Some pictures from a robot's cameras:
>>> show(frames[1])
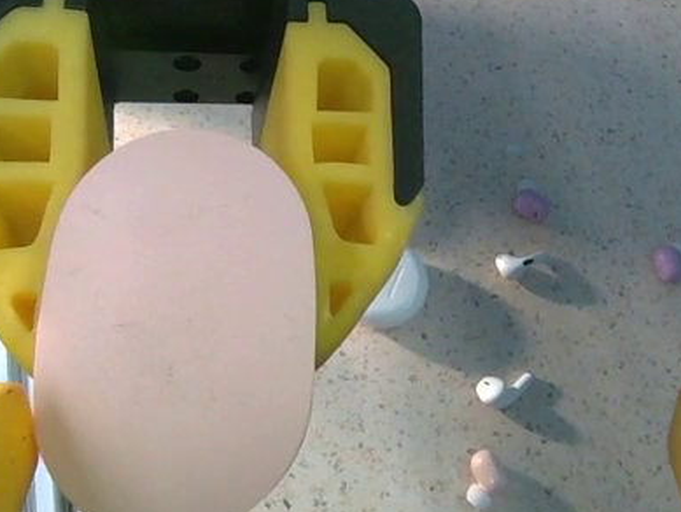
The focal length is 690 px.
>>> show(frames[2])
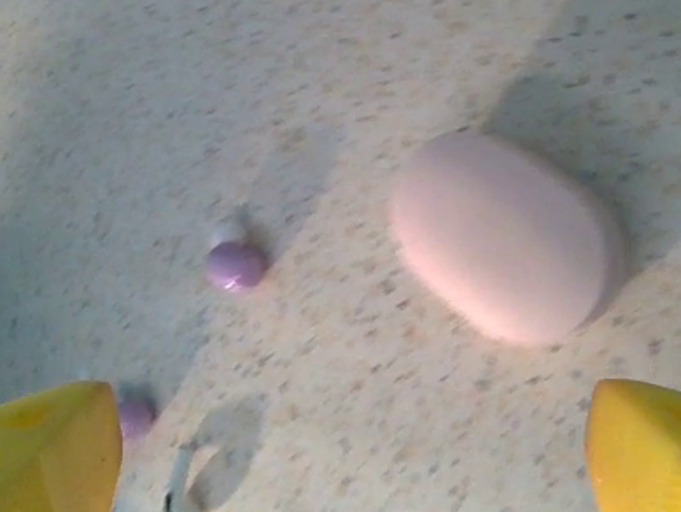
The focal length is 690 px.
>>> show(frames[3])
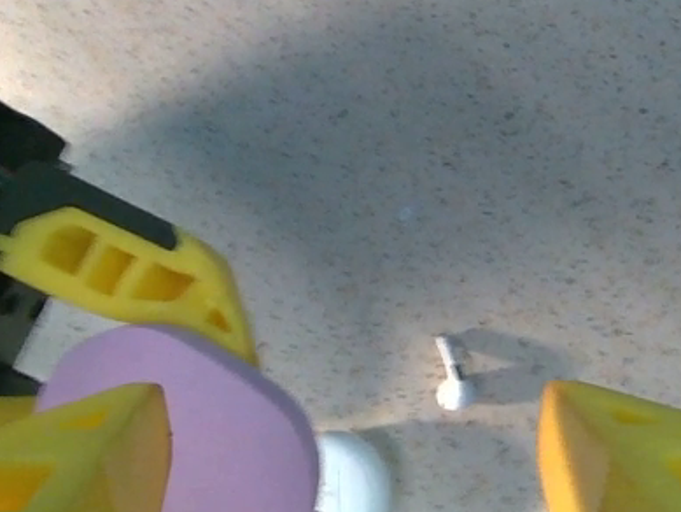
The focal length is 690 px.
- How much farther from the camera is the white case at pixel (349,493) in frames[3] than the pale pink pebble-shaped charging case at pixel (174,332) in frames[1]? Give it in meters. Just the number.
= 0.187
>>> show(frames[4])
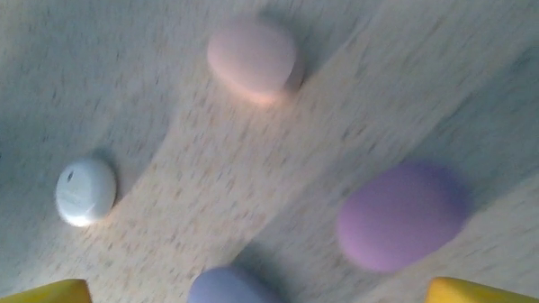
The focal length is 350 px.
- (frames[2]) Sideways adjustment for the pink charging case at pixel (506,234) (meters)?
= 0.037 to the right
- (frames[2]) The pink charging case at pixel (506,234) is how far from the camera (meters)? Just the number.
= 0.161
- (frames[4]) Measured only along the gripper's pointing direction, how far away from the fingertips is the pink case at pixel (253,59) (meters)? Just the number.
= 0.135
